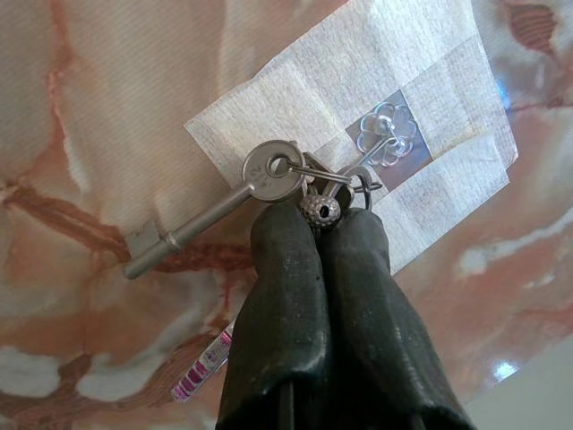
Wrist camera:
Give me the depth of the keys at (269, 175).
Approximately 11.1 cm.
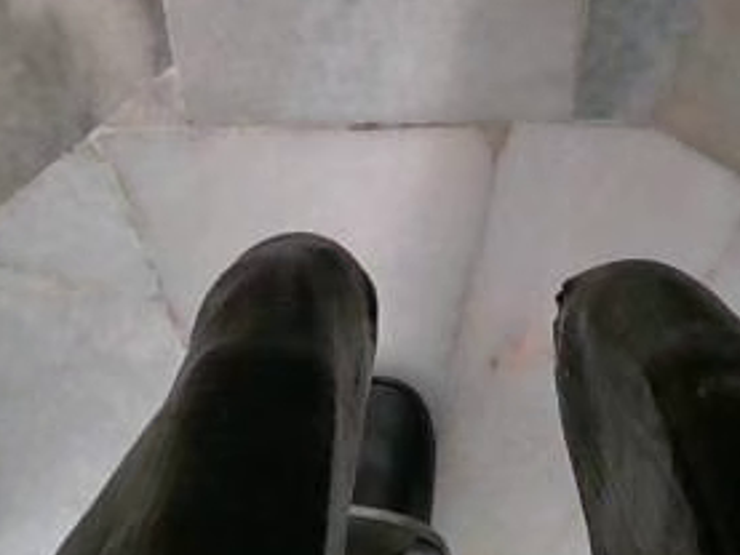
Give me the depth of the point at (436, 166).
Approximately 65.0 cm.
